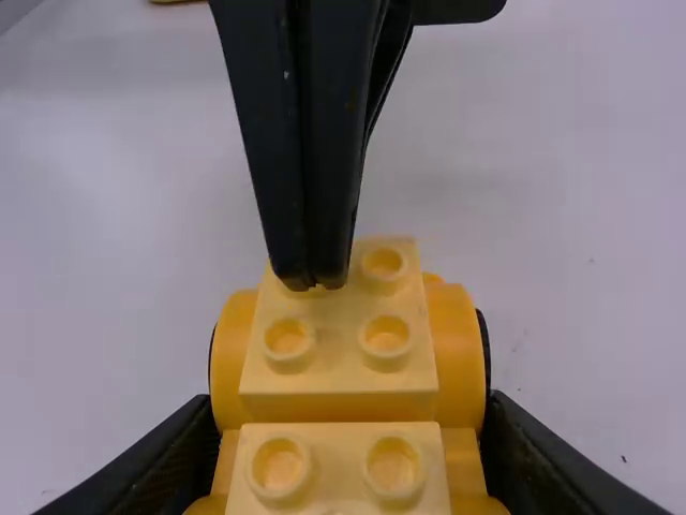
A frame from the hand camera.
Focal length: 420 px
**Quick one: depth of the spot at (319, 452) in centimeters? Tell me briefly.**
Roughly 6.7 centimetres from the viewpoint.

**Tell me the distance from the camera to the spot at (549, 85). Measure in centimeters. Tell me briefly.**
Close to 21.3 centimetres.

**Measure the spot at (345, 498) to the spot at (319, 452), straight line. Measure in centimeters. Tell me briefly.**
I'd say 0.8 centimetres.

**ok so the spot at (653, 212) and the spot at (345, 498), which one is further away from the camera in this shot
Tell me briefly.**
Farther: the spot at (653, 212)

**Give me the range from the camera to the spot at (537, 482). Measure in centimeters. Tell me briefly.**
The spot at (537, 482) sits about 6.6 centimetres away.

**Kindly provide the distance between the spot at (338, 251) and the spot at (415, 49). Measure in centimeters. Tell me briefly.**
Straight line: 23.2 centimetres.

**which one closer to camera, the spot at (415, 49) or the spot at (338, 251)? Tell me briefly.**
The closer one is the spot at (338, 251).

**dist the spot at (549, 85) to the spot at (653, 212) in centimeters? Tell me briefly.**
My estimate is 9.7 centimetres.

